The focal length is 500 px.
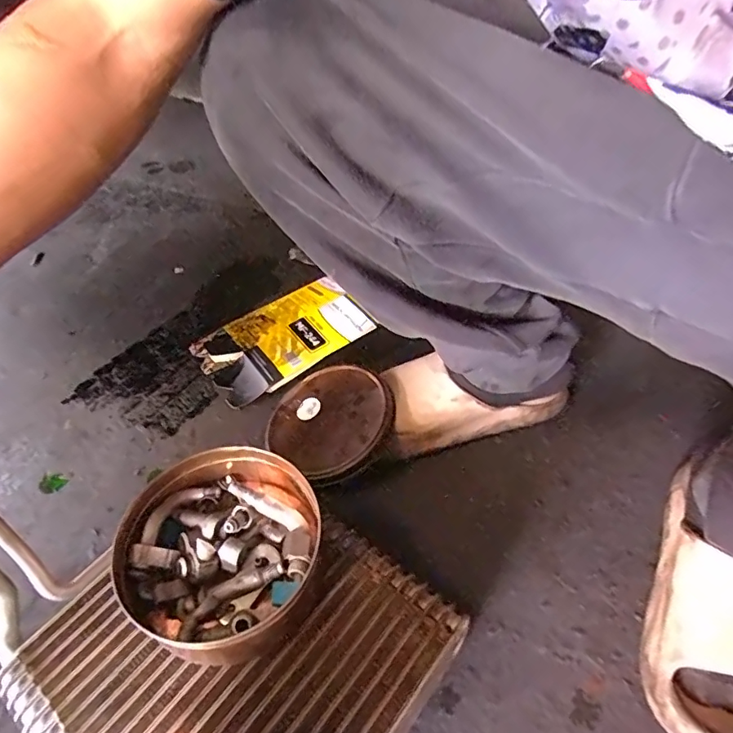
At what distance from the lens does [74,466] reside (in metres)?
0.548

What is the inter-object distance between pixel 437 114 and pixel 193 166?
0.775m

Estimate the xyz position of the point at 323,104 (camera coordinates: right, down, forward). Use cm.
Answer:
(-2.5, -14.3, 28.0)

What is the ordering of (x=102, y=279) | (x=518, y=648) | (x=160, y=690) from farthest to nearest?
1. (x=102, y=279)
2. (x=518, y=648)
3. (x=160, y=690)

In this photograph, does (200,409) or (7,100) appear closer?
(7,100)

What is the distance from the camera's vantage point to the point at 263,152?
299 mm

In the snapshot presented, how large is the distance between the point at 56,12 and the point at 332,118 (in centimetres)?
14.8

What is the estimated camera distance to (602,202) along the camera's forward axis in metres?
0.276

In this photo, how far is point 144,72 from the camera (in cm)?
27.3

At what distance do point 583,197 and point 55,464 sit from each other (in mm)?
586

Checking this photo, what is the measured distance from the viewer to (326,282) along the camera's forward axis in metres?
0.757

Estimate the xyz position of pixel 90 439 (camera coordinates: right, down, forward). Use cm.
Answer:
(-33.8, 8.9, 57.3)

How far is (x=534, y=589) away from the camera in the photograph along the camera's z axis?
45.7cm

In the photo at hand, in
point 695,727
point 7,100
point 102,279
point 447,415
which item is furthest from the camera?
point 102,279

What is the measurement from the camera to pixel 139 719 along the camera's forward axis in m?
0.306

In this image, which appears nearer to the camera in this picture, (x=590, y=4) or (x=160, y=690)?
(x=590, y=4)

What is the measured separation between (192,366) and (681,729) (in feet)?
1.985

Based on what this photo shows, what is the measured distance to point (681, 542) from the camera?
17.00 inches

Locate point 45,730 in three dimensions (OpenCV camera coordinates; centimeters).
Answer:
(-21.7, 24.6, 30.5)

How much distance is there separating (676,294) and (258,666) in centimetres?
35.5

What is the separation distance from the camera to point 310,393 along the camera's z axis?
588 millimetres

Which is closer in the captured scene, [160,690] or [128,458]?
[160,690]

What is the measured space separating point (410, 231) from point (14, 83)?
0.753ft
